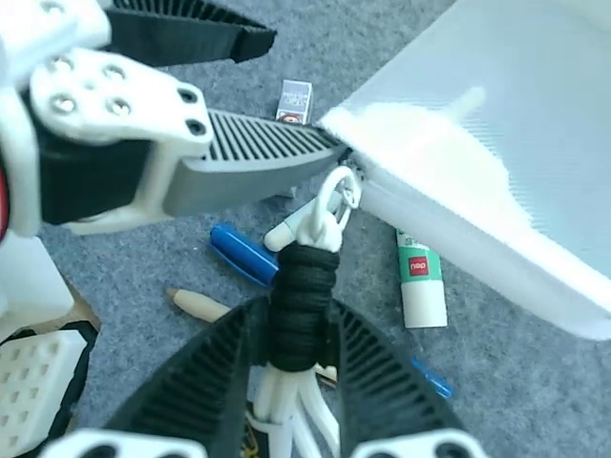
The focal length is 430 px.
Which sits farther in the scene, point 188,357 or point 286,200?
point 286,200

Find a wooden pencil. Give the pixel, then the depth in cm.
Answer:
[202, 305], 20.9 cm

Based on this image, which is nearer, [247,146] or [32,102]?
[32,102]

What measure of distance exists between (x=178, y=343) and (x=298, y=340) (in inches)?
4.68

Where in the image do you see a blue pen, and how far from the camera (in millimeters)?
(243, 254), 213 millimeters

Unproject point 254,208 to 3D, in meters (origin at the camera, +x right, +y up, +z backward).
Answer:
(-0.033, 0.011, -0.228)

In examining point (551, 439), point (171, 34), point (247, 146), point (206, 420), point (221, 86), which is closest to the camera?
point (206, 420)

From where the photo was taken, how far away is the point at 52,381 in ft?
0.636

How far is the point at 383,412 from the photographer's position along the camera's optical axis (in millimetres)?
84

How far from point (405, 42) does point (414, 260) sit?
131 mm

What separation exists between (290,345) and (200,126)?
6.1cm

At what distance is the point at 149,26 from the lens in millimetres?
132

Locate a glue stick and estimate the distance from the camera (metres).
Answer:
(420, 281), 0.200 metres

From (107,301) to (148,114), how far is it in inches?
6.03

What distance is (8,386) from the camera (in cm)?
19.3

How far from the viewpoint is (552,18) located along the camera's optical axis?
9.69 inches

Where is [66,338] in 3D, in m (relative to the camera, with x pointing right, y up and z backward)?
(-0.117, -0.051, -0.202)

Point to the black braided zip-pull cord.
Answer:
(305, 262)

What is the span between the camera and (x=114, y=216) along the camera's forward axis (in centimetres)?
11.4

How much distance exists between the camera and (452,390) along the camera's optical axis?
204mm

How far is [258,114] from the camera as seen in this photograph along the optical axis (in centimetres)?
24.0
